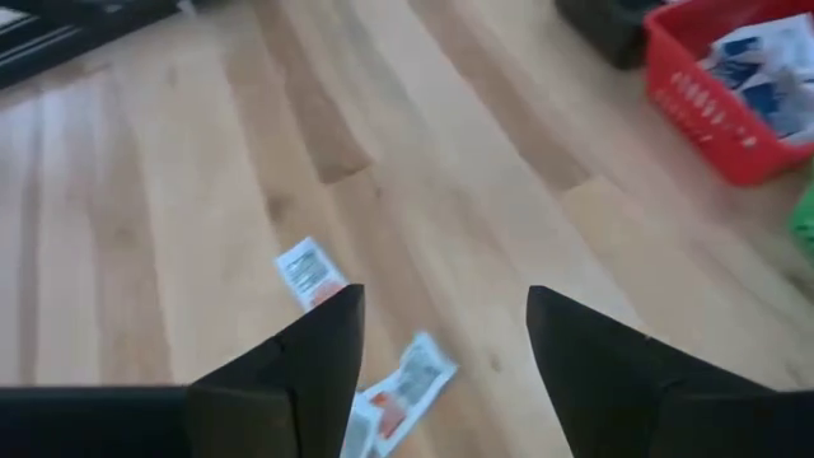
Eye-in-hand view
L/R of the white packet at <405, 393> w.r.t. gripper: Left.
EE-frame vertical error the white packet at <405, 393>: 0.11 m down.
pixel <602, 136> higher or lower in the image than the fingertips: Higher.
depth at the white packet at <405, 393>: 0.22 m.
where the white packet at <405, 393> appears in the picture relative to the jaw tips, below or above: Below.
